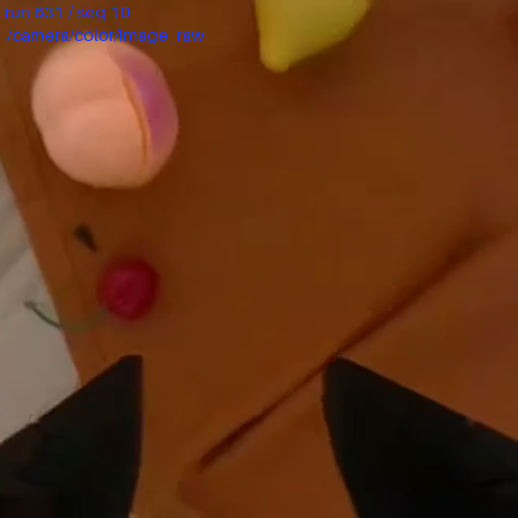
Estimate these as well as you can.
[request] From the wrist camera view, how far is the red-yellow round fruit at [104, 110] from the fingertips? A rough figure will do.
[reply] 11 centimeters
